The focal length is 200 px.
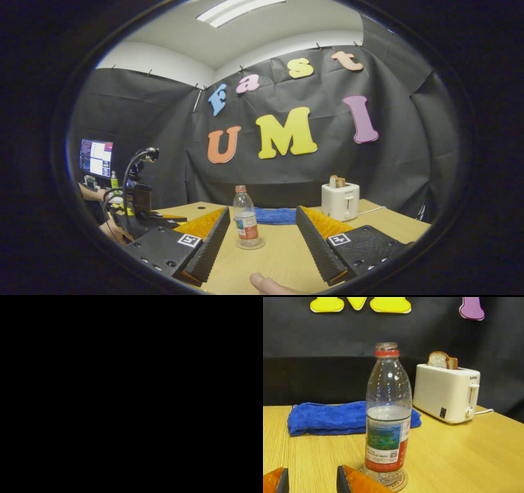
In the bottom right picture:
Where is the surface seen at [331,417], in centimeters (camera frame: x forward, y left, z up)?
(42.0, 13.6, -5.8)

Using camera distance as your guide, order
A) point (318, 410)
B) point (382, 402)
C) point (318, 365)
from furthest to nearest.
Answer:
point (318, 365) → point (318, 410) → point (382, 402)

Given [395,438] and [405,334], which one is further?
[405,334]

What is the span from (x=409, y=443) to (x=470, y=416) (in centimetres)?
22.1

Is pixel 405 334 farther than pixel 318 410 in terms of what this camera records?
Yes

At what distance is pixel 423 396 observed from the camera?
0.58 m

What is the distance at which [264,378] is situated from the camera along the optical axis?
0.48 m

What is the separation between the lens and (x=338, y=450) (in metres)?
0.34

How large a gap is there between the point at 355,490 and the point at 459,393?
42.2cm

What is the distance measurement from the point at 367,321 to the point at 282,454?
0.48 m

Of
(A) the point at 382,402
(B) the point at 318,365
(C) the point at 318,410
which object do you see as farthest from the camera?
(B) the point at 318,365

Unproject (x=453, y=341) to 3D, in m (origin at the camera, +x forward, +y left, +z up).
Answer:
(0.670, -0.235, 0.208)

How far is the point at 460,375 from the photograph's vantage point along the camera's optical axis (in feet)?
1.54

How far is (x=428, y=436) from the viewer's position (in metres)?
0.43

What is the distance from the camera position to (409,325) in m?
0.61

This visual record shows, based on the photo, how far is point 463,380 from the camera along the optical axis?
0.47 m

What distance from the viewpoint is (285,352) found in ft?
1.60

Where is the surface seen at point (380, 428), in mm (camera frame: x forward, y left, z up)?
(220, 13, -43)

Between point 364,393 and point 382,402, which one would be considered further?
point 364,393

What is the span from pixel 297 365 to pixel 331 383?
0.12 metres

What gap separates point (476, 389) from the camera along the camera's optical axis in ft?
1.61

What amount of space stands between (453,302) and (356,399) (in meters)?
0.54

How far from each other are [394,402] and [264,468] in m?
0.23
